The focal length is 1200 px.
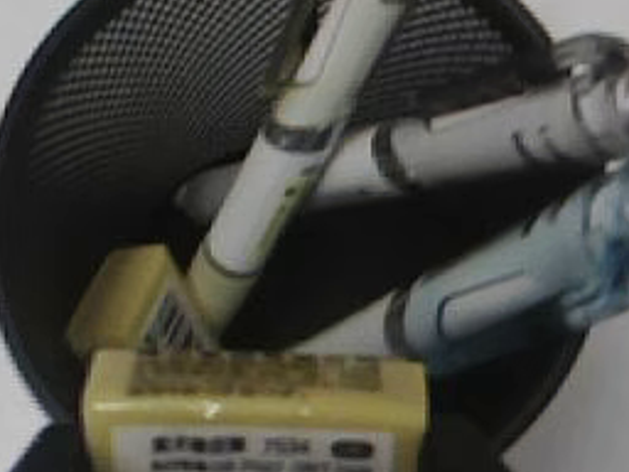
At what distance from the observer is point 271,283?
239 millimetres

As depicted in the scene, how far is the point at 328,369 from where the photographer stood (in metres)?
0.113

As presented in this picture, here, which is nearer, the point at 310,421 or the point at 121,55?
the point at 310,421

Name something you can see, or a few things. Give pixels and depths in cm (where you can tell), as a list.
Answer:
- yellow eraser (254, 465): 10.8 cm
- black mesh pen holder (52, 143)

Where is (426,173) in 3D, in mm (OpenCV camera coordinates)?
(15, -9, 167)

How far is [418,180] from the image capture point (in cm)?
17.0

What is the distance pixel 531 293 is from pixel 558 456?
104 millimetres

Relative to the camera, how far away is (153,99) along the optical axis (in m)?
0.202

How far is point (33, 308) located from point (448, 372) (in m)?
0.057

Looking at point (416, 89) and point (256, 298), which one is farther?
point (256, 298)

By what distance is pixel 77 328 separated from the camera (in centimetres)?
18.2

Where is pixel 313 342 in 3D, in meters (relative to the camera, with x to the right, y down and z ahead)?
(0.000, 0.017, 0.190)

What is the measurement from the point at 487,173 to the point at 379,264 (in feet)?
0.265

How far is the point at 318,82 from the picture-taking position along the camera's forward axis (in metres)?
0.175

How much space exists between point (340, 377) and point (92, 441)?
0.077ft

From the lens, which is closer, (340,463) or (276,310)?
(340,463)

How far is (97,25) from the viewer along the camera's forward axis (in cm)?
17.0

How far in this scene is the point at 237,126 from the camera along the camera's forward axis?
9.01 inches
